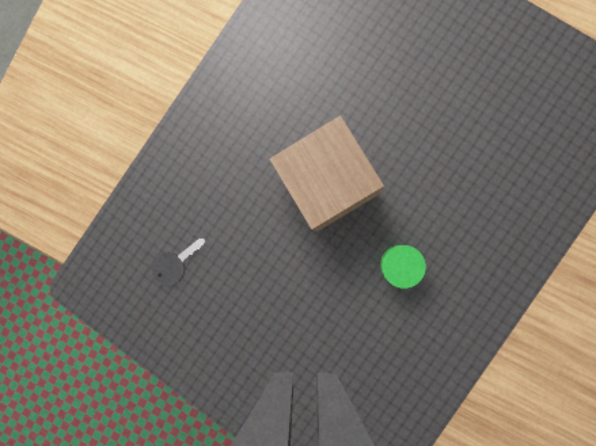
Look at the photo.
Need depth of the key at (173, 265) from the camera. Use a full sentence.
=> In camera coordinates, the key at (173, 265) has a depth of 41.9 cm.
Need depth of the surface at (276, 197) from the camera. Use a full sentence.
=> In camera coordinates, the surface at (276, 197) has a depth of 41.5 cm.
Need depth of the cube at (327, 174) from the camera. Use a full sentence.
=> In camera coordinates, the cube at (327, 174) has a depth of 35.0 cm.
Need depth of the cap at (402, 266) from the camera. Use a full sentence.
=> In camera coordinates, the cap at (402, 266) has a depth of 37.7 cm.
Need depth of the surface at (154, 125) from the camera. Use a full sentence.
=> In camera coordinates, the surface at (154, 125) has a depth of 43.0 cm.
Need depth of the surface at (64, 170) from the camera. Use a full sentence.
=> In camera coordinates, the surface at (64, 170) has a depth of 43.8 cm.
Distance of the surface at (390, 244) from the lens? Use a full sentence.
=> The image puts the surface at (390, 244) at a depth of 40.3 cm.
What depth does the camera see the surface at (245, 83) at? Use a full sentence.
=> From the viewpoint of this photo, the surface at (245, 83) is 42.2 cm away.
